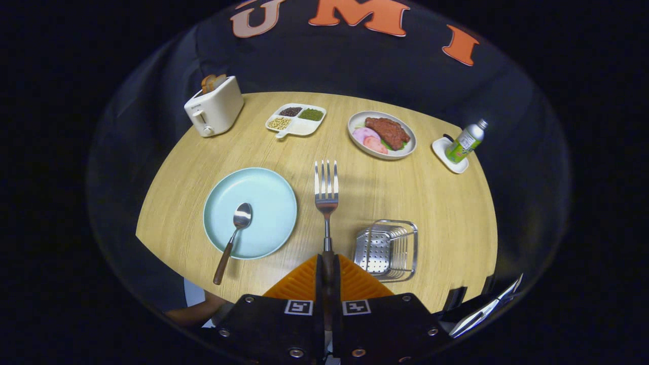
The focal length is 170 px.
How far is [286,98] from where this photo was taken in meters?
0.56

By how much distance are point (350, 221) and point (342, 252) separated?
0.07m

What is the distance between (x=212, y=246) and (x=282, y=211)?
189mm

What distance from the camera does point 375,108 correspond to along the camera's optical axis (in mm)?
537

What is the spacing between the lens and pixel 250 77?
57.3 centimetres

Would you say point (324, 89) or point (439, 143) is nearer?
point (439, 143)

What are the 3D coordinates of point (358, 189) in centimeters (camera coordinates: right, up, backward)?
(6.4, 0.0, -35.4)

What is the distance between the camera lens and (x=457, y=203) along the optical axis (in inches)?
13.42

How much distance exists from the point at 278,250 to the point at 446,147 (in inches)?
23.10

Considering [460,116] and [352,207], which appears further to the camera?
[460,116]

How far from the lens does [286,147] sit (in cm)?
41.5

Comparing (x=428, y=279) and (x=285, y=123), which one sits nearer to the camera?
(x=428, y=279)

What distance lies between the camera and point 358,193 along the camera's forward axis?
0.35 metres

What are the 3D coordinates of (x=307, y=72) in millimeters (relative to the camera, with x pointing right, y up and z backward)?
(-94, 578, -539)

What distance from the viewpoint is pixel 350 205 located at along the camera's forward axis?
0.34 m

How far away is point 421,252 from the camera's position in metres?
0.28

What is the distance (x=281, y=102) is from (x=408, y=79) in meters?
0.53
